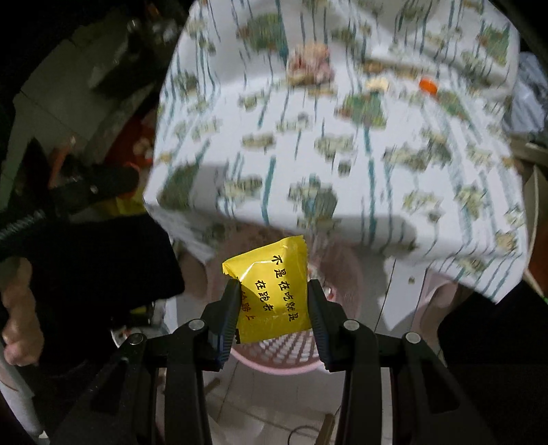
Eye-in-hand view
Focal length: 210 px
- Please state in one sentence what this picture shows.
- The picture shows a black two-fingered gripper with a yellow packet at its tips, above a round pinkish container and near a white cloth with a floral print.
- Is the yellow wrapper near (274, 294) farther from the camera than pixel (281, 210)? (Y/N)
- N
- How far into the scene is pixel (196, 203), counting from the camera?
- approximately 23.5 centimeters
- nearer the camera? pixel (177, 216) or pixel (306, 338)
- pixel (177, 216)
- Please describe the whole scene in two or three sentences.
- Two black gripper fingers reach in from the bottom of the view, with a yellow packet bearing dark markings between their tips. Beyond them lie a round, pinkish container and a large white cloth printed with a leafy, floral pattern, on which a few small items rest. Dark shapes fill the lower corners, and part of a person's hand is visible at the left edge.
